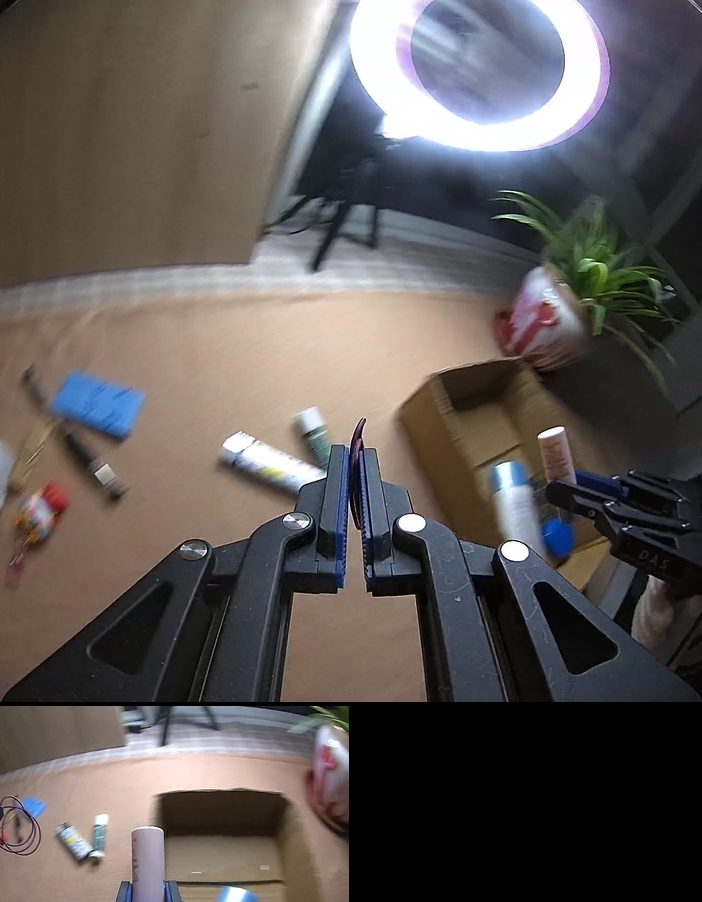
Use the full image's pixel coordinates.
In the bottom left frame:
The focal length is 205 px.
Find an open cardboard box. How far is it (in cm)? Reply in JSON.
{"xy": [229, 856], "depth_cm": 24.1}
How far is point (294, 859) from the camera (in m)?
0.192
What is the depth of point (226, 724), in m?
0.424
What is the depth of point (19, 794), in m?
0.408
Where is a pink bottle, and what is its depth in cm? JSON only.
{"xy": [147, 860], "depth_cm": 11.3}
